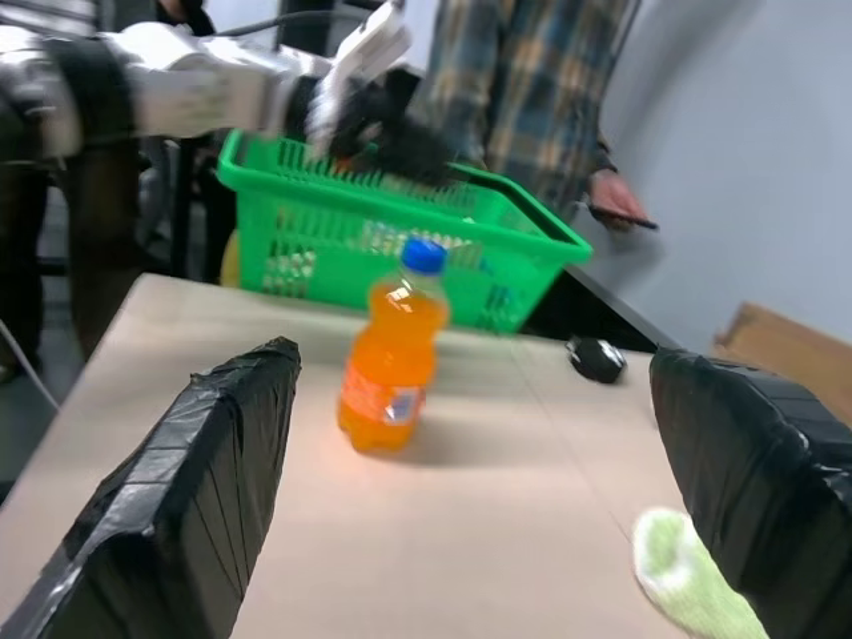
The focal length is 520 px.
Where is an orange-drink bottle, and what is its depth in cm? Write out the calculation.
Pixel: (392, 365)
Endpoints: (366, 449), (430, 242)
Apparent size = √((430 − 366)² + (449 − 242)²) = 217 px
True size ≈ 15.6 cm
Depth = focal length × true size / apparent size = 520 × 15.6 / 217 = 37.4 cm
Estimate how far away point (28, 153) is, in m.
0.288
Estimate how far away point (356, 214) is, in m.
0.520
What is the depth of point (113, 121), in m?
0.308
